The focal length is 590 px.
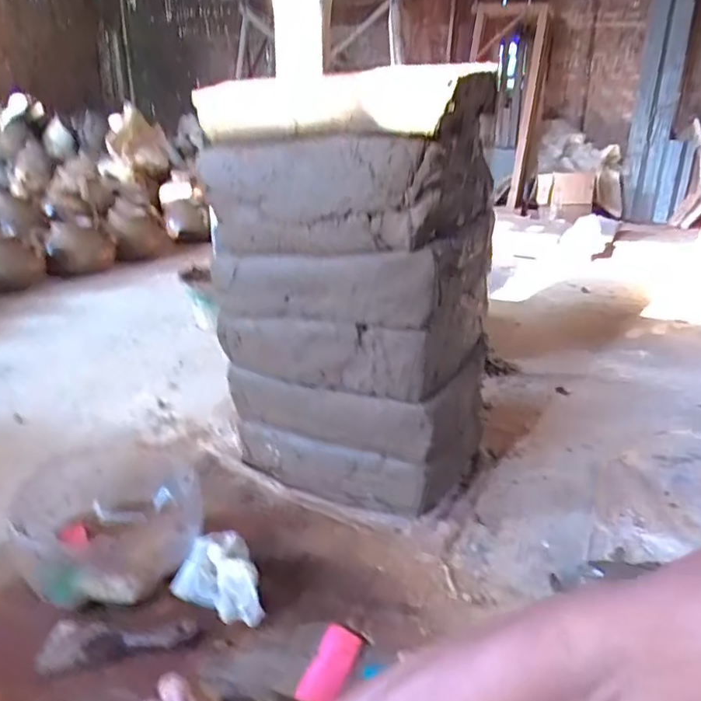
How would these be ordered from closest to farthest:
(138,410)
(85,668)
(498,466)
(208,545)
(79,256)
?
(85,668) < (208,545) < (498,466) < (138,410) < (79,256)

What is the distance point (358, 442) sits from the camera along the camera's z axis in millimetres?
928

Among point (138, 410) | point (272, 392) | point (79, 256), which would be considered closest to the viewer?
point (272, 392)

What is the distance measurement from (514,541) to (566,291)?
4.328 ft

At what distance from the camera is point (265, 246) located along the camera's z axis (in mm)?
823

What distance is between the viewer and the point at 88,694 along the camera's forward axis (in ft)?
2.136

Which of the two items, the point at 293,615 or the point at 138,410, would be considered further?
the point at 138,410

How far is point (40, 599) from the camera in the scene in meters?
0.761

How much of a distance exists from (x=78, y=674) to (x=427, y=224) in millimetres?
681

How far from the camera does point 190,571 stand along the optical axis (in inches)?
29.77

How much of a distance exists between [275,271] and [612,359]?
3.376 feet

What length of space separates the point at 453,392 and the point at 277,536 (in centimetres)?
34.7

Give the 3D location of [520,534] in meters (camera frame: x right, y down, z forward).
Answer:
(0.258, 0.279, 0.893)

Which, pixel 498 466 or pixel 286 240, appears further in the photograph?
pixel 498 466

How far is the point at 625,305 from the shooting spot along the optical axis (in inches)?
76.39

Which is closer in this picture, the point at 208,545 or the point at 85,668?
the point at 85,668

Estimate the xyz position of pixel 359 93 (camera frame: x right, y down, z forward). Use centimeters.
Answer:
(1.5, -42.0, 96.5)

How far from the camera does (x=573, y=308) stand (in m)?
1.971

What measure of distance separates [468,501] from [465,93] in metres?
0.629

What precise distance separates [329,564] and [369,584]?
0.209 feet

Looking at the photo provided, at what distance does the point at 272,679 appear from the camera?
2.269 ft

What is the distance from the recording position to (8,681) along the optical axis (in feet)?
2.182

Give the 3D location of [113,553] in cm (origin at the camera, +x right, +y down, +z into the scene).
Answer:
(-30.2, 25.9, 74.9)
